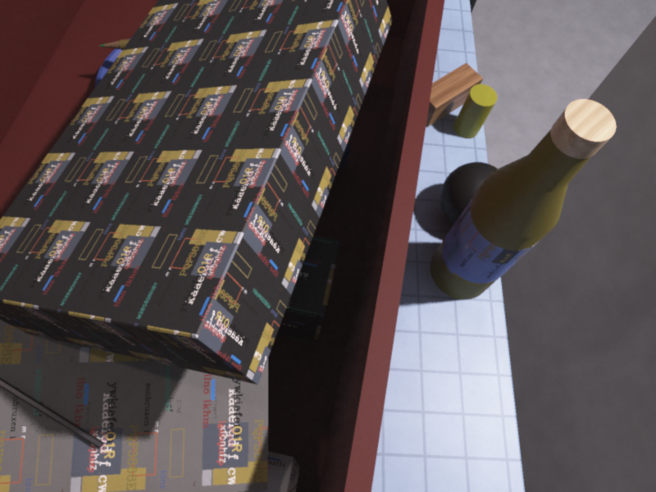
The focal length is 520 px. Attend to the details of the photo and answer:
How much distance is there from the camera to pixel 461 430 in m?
0.44

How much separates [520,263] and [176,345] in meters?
1.00

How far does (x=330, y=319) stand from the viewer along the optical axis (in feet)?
1.54

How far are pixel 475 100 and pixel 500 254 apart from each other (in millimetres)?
202

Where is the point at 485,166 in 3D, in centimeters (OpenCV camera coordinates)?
(14.7, -7.5, 48.4)

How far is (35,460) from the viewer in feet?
1.05

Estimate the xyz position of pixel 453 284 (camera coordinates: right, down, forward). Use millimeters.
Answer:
(114, 35, 471)

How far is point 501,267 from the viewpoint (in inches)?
16.59

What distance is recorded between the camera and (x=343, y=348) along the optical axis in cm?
46.0

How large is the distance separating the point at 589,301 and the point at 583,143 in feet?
2.08

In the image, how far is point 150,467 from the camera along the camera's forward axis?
329 millimetres

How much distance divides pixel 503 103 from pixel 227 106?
5.277 ft

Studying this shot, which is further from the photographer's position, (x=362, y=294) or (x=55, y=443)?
(x=362, y=294)

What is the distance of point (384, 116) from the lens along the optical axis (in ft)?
1.88

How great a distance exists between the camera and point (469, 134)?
1.858 ft

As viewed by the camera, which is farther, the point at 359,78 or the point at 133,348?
the point at 359,78

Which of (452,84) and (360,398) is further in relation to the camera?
(452,84)
